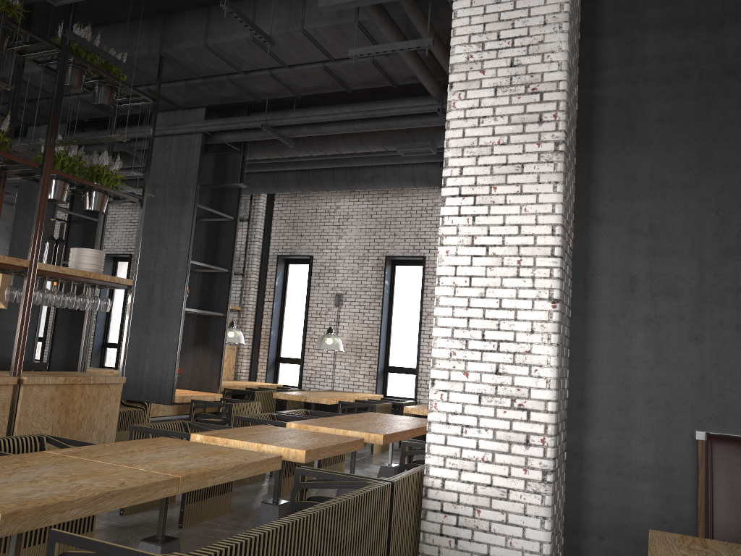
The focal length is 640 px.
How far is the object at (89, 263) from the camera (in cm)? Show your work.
Edges: (68, 263), (103, 264)
Actual span ≈ 35.8 cm
Apparent span = √((103 - 68)² + (264 - 263)²) = 35 px
Distance = focal length · actual span / apparent span = 640 · 35.8 / 35 = 654.6 cm
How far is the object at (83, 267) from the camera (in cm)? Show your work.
Edges: (68, 267), (103, 268)
Actual span ≈ 34.8 cm
Apparent span = √((103 - 68)² + (268 - 267)²) = 35 px
Distance = focal length · actual span / apparent span = 640 · 34.8 / 35 = 636.3 cm
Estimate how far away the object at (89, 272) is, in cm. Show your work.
Edges: (76, 270), (102, 270)
Actual span ≈ 26.1 cm
Apparent span = 102 - 76 = 26 px
Distance = focal length · actual span / apparent span = 640 · 26.1 / 26 = 642.5 cm
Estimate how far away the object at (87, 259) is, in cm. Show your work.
Edges: (69, 258), (104, 259)
Actual span ≈ 35.4 cm
Apparent span = √((104 - 69)² + (259 - 258)²) = 35 px
Distance = focal length · actual span / apparent span = 640 · 35.4 / 35 = 647.3 cm
